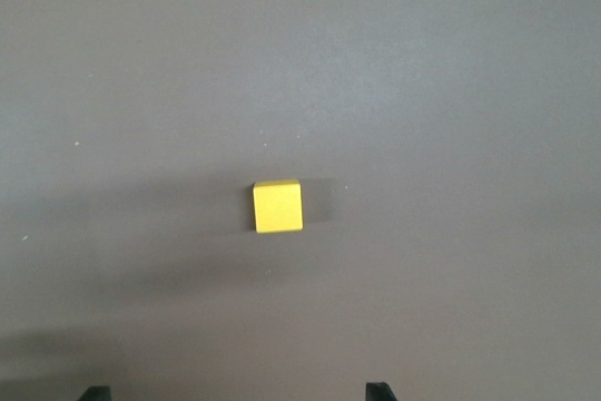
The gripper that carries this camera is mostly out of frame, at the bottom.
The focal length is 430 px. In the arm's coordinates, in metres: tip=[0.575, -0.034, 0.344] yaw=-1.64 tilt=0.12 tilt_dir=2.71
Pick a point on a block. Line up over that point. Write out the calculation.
Block: at (277, 206)
Where the gripper would land: (266, 224)
Offset right in the picture ~ 0.013 m
Offset up in the picture ~ 0.020 m
Picture right, in the arm's axes = (cos(yaw), sin(yaw)) = (cos(-1.64), sin(-1.64)) = (-0.069, -0.998)
Picture up, in the arm's axes = (-sin(yaw), cos(yaw)) = (0.998, -0.069)
Move = offset right * picture right + offset up * picture up = 0.013 * (-0.069, -0.998) + 0.020 * (0.998, -0.069) = (0.019, -0.014) m
Target = tip + move = (0.575, -0.034) + (0.019, -0.014) = (0.594, -0.048) m
Distance to move = sqrt(0.019**2 + (-0.014)**2) = 0.024 m
Lined up already (within 0.02 m)? 0.024 >= 0.02, so no
